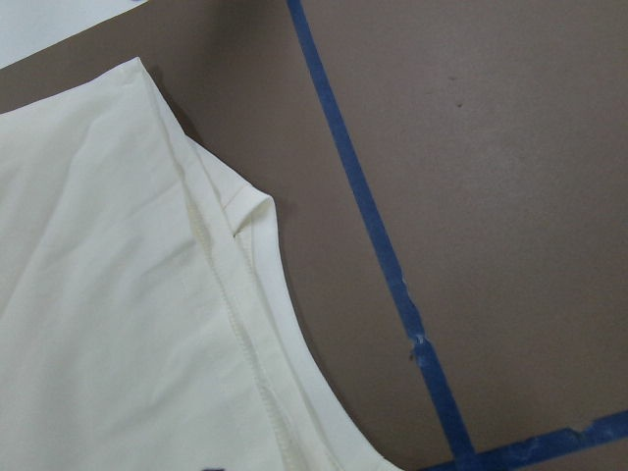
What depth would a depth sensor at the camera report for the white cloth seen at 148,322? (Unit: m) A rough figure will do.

0.27 meters.

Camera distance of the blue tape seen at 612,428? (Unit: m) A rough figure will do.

0.19 meters.

